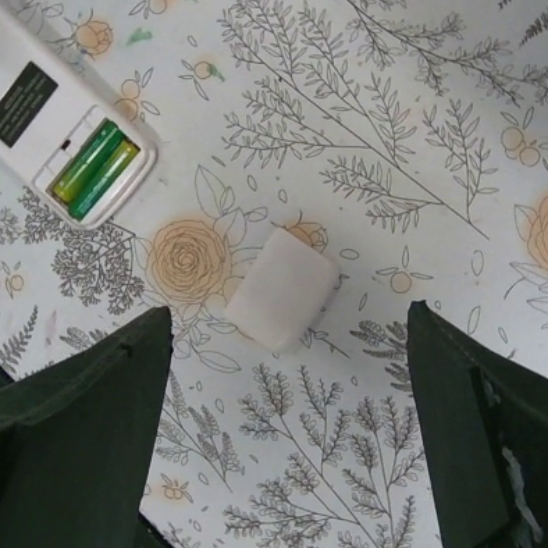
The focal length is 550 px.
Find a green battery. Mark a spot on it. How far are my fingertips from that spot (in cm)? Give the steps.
Where the fingertips would meet: at (288, 318), depth: about 14.9 cm
Green battery: at (124, 152), depth: about 24.3 cm
Forward = object depth - fingertip depth = 24.3 - 14.9 = 9.4 cm
Right of the fingertips: about -7.4 cm
Down from the fingertips: about -6.2 cm
Distance = sqrt(forward^2 + right^2 + down^2) = sqrt(9.4^2 + (-7.4)^2 + (-6.2)^2) = 13.5 cm
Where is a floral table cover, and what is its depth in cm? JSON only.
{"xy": [424, 89], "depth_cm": 23.5}
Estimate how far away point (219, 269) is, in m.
0.25
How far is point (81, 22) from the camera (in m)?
0.26
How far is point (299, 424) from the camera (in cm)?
24.9
